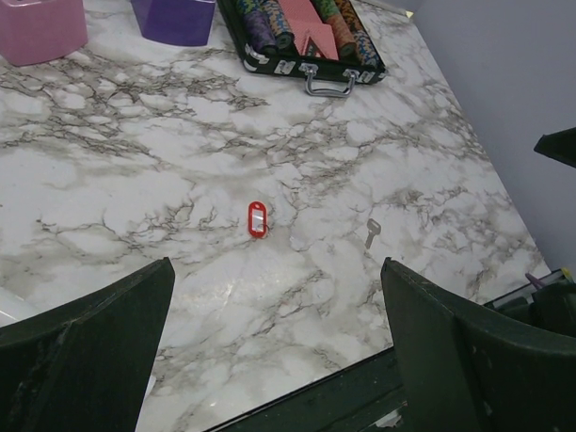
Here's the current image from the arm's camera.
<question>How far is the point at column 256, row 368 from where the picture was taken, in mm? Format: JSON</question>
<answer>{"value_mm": 373}</answer>
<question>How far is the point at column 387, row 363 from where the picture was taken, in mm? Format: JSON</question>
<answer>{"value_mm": 454}</answer>
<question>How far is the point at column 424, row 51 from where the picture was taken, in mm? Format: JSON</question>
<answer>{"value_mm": 916}</answer>
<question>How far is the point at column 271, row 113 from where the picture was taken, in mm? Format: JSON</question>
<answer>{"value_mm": 546}</answer>
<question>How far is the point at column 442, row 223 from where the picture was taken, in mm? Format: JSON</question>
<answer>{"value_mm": 637}</answer>
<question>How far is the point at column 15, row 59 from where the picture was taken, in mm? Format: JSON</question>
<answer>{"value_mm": 384}</answer>
